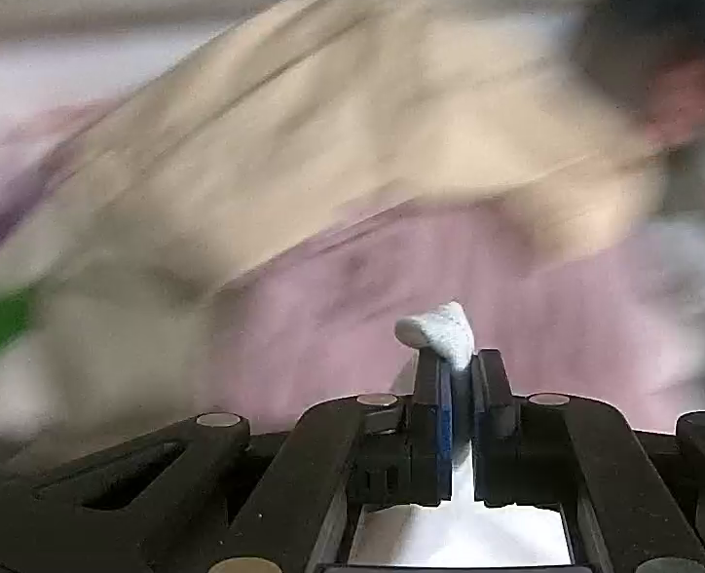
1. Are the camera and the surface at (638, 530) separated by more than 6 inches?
no
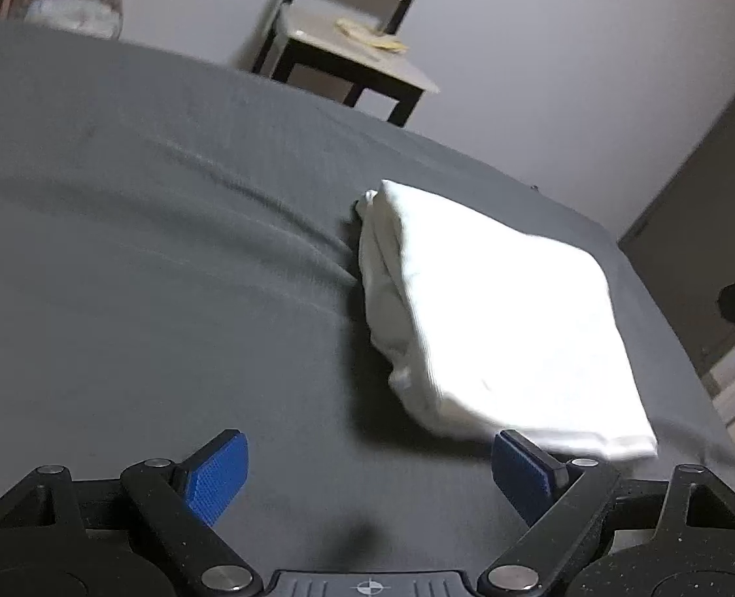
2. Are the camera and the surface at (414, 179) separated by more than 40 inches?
no
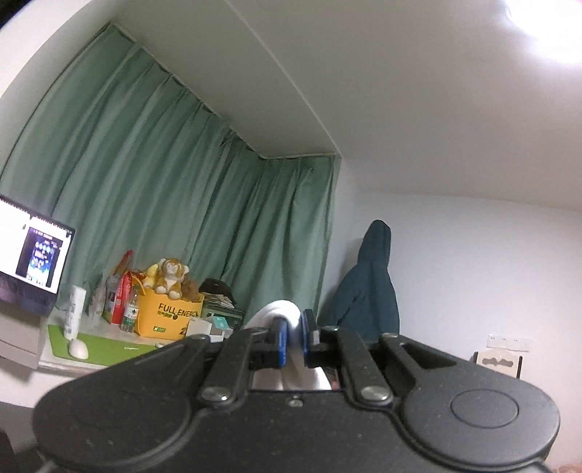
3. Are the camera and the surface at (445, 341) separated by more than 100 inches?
no
